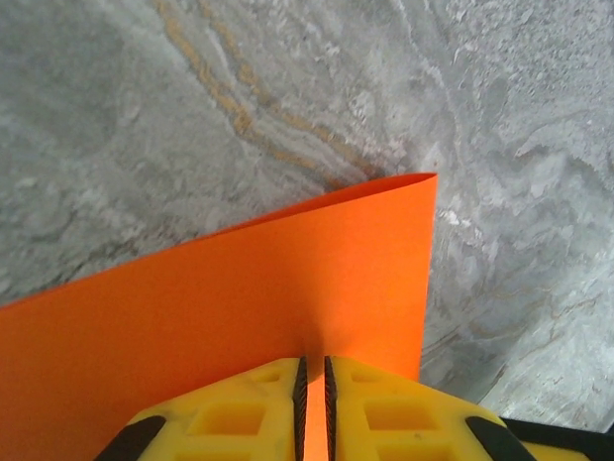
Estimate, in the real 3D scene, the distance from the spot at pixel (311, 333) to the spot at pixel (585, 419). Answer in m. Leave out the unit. 0.329
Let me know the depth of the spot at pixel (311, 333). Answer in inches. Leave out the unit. 3.6
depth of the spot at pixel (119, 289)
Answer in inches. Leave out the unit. 2.5
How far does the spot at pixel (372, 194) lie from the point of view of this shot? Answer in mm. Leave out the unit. 88
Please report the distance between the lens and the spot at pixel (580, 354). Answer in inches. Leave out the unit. 9.4
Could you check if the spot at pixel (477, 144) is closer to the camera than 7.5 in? yes
